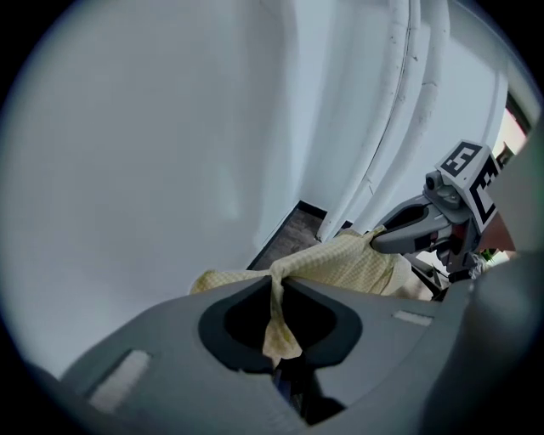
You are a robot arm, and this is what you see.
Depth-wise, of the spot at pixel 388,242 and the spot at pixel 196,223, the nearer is the spot at pixel 388,242.
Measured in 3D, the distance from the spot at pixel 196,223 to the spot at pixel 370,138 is 26 inches.
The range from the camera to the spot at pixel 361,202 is 25 inches.
